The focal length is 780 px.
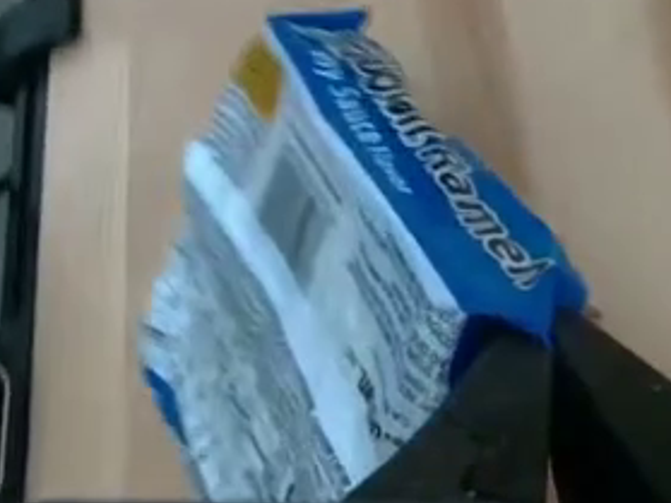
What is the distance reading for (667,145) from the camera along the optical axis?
0.170 m

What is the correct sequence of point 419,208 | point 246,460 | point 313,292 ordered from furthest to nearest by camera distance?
point 246,460 → point 313,292 → point 419,208

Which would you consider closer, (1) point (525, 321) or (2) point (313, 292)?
(1) point (525, 321)

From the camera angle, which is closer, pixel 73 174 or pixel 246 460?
pixel 246 460

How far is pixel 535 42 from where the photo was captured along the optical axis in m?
0.196

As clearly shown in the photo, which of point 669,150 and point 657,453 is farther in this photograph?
point 669,150

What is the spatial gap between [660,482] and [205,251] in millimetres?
141

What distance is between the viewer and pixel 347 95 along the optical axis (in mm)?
147

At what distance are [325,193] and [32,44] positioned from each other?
0.225m

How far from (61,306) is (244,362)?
13.7 centimetres

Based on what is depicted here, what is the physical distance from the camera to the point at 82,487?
0.254m

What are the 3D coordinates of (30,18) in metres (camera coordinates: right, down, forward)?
(-0.119, -0.093, 0.326)

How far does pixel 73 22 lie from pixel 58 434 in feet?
0.506

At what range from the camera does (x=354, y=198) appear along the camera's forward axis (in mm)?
131

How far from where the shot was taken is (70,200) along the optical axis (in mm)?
293

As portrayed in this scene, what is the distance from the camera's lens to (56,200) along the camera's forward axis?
0.980 feet

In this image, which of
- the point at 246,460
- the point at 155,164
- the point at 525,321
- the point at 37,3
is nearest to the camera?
the point at 525,321

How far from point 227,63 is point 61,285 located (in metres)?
0.095

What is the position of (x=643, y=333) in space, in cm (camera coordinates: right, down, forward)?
(6.8, 1.8, 16.4)

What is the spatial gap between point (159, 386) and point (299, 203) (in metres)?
0.080

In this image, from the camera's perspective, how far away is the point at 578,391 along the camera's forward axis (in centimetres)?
8.0

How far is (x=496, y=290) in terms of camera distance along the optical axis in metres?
0.104

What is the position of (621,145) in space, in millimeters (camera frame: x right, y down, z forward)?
(68, -25, 176)
